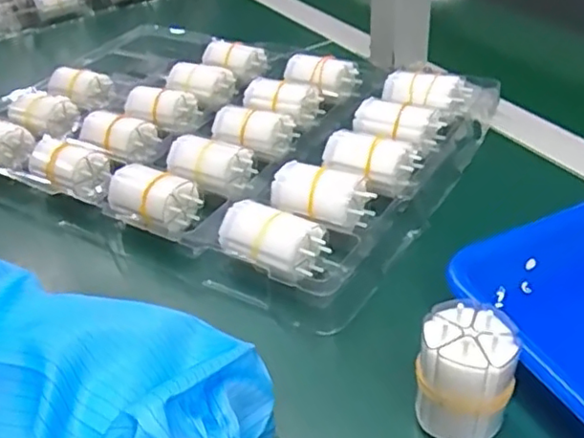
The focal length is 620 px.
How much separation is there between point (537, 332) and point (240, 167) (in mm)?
221

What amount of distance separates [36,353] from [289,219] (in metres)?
0.18

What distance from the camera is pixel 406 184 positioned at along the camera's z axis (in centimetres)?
42.4

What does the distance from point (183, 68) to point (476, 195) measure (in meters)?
0.29

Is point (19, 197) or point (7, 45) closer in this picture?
point (19, 197)

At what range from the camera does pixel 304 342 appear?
35.5 cm

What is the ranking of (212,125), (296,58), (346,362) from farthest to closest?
(296,58) → (212,125) → (346,362)

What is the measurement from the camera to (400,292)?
37.7cm

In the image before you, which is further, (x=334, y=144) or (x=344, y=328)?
(x=334, y=144)

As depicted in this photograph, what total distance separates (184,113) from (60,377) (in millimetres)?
331

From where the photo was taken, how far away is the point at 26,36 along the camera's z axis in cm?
81.0

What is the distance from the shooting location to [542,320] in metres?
0.35

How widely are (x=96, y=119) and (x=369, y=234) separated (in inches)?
10.16

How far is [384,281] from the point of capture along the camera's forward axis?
1.247ft

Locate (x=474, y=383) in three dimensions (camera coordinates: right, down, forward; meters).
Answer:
(0.075, 0.068, 0.257)

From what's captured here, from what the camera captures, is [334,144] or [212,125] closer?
[334,144]

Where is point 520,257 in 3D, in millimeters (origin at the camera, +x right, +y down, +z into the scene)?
(130, 22, 359)

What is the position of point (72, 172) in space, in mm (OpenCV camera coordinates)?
(-165, -35, 454)

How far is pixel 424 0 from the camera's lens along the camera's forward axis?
58.9cm

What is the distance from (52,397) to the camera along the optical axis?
0.717 ft

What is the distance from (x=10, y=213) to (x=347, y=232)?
0.28m

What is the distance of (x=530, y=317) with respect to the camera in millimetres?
349

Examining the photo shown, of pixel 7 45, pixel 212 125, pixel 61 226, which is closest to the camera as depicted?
pixel 61 226
